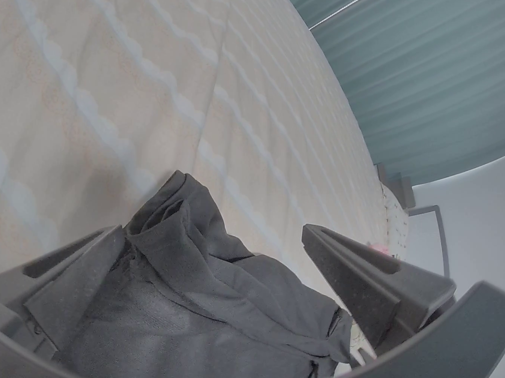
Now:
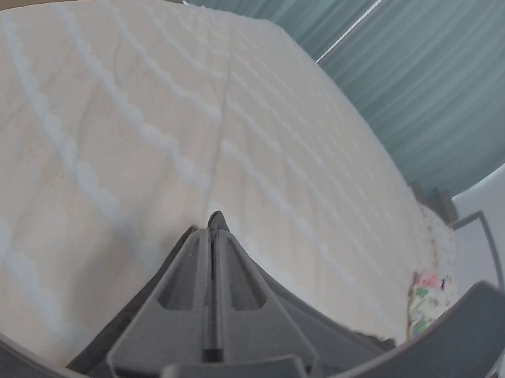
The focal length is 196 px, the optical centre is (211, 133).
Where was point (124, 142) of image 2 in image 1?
[124, 74]
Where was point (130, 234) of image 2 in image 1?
[128, 161]
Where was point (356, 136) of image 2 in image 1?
[334, 107]
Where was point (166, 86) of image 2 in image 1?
[165, 25]
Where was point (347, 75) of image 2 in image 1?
[337, 49]
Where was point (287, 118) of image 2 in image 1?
[275, 75]
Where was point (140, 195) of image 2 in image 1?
[138, 125]
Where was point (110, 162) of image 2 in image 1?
[110, 91]
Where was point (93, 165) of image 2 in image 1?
[93, 92]
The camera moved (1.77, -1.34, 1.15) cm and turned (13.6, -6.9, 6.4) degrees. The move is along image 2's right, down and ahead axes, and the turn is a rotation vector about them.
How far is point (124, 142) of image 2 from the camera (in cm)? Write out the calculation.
Match in image 1: (124, 74)
Lens distortion: too large to triangulate
Depth by eye: about 17.3 cm
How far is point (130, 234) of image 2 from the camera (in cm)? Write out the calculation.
Match in image 1: (128, 161)
Lens distortion: too large to triangulate
Depth by eye: about 13.1 cm
